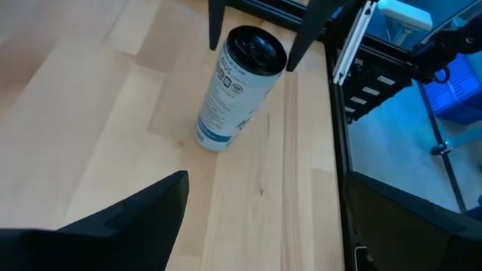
the can span across (centimetres): 5.2
the can depth (centimetres): 21.0
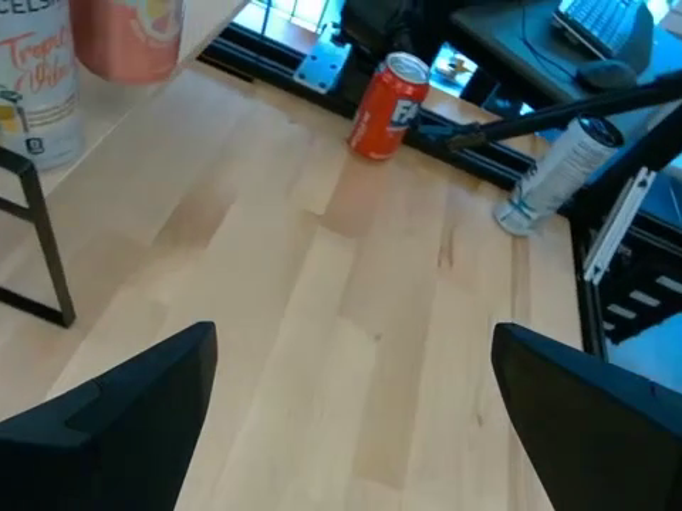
the red can span across (centimetres): 6.4
the red can depth (centimetres): 51.7
